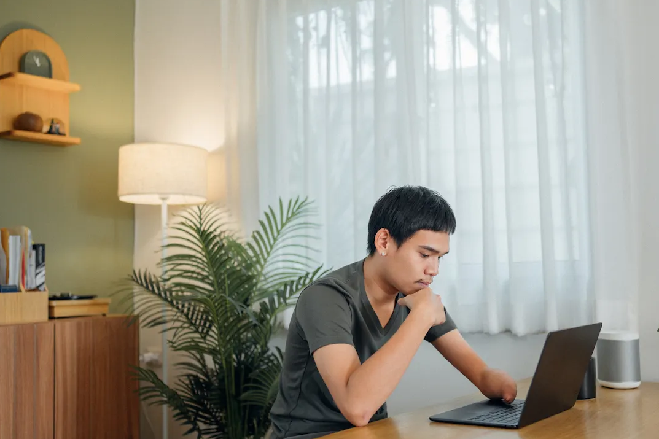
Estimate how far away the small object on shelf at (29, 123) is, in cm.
328.5
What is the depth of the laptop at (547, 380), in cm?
172.6
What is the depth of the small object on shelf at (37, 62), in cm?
339.6
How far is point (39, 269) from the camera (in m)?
3.074
